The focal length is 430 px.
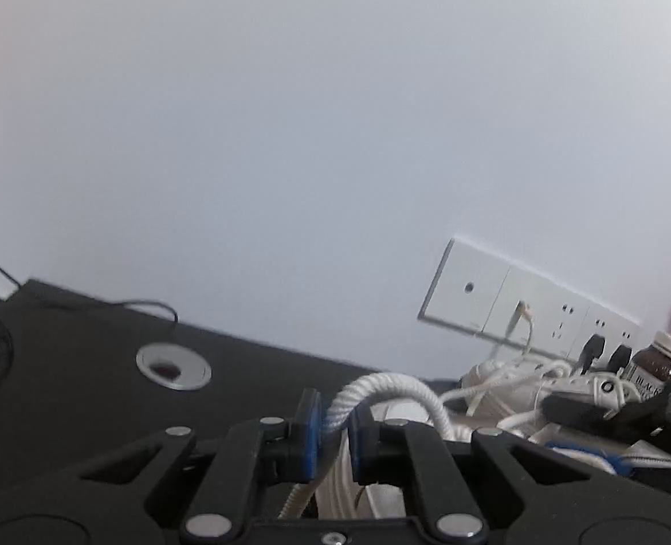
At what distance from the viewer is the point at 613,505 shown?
0.179 ft

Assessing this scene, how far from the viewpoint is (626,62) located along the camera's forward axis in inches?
18.50

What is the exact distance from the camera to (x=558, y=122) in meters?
0.471

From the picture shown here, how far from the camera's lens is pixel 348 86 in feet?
1.317

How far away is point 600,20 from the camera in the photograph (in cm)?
44.2

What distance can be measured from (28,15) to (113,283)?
0.308m

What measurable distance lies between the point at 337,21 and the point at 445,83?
0.133 metres

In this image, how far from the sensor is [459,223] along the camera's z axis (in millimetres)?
476

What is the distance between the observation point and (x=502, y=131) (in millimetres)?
456

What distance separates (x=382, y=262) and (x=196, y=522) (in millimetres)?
418

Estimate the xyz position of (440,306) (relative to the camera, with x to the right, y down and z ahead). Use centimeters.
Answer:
(12.4, 3.9, 49.5)

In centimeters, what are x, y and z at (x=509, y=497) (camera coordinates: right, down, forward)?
(3.2, 4.1, 6.6)

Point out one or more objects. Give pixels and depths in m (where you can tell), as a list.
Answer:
- thick white lace [393, 387]
- black desk [75, 361]: 0.270 m

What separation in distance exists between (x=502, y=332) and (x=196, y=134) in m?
0.436

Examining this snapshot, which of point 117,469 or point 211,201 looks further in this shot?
point 211,201

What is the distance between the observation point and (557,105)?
0.464m

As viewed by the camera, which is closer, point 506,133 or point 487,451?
point 487,451

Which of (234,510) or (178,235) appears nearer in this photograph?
(234,510)
